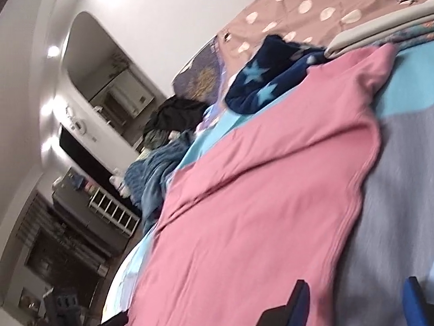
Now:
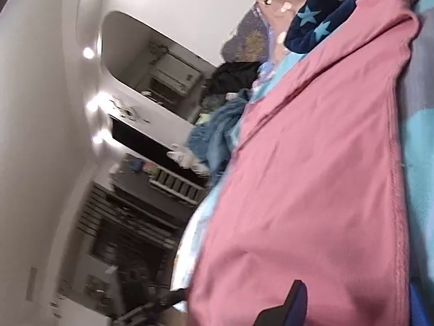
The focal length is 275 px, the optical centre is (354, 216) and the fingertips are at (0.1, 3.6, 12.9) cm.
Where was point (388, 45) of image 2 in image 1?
[333, 173]
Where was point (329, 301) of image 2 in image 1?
out of view
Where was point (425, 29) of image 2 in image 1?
[387, 156]
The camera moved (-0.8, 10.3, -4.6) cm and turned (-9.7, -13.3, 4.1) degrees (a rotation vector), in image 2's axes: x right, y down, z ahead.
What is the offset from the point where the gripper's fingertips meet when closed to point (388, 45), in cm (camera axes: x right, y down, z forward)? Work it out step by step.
Same point in image 1: (333, 173)
Lens distortion: too large to triangulate
Depth ≈ 22.7 cm
Right of the camera ≈ 3.3 cm
Down from the camera ≈ -16.5 cm
From the fingertips = (right, down, depth) - fingertips = (3.3, -16.5, 22.7) - (0.1, 3.6, 12.9) = (3.2, -20.1, 9.8) cm
Would the fingertips close on that exact spot? no
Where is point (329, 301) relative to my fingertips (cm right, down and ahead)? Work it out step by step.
Same point in image 1: out of view, so can't triangulate
Depth ≈ 13.6 cm
Right of the camera ≈ -1.3 cm
Down from the camera ≈ 4.4 cm
From the fingertips = (right, down, depth) - fingertips = (-1.3, 4.4, 13.6) - (0.1, 3.6, 12.9) = (-1.4, 0.8, 0.7) cm
Would the fingertips close on that exact spot? yes
